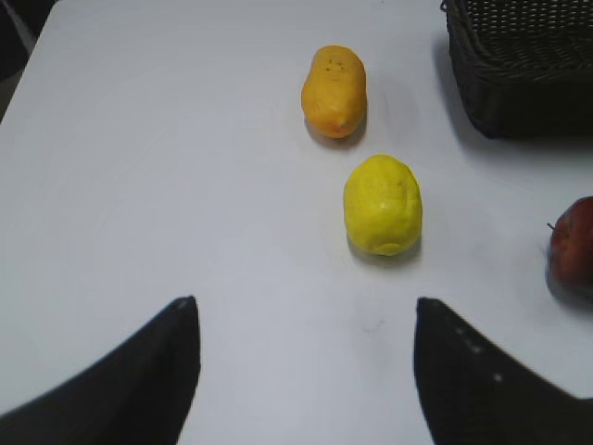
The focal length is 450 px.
the dark woven wicker basket at <519, 65> forward offset from the jaw tips along the approach axis: 27.1 centimeters
the dark woven wicker basket at <519, 65> above/below tool axis (wrist cam): up 5.3 centimeters
the dark woven wicker basket at <519, 65> L/R of the gripper: right
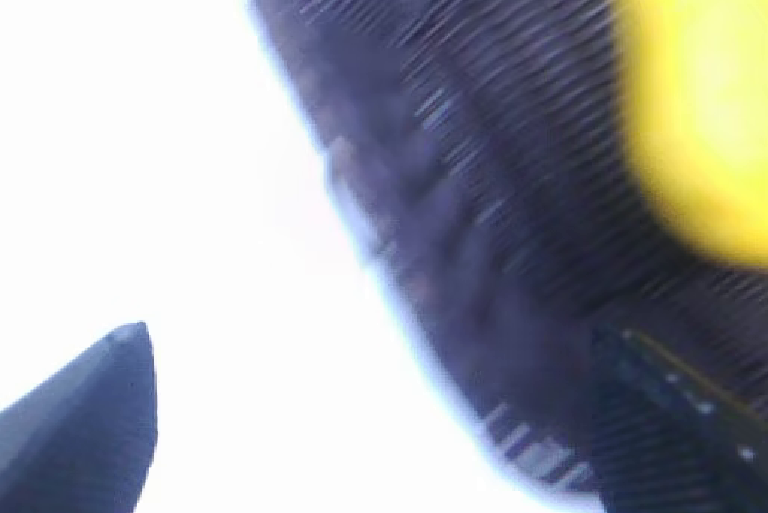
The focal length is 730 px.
the mango at <720, 85> forward offset from the jaw tips along the approach axis: 11.7 centimeters
the mango at <720, 85> above/below tool axis (wrist cam): up 2.2 centimeters
the mango at <720, 85> L/R of the gripper: right
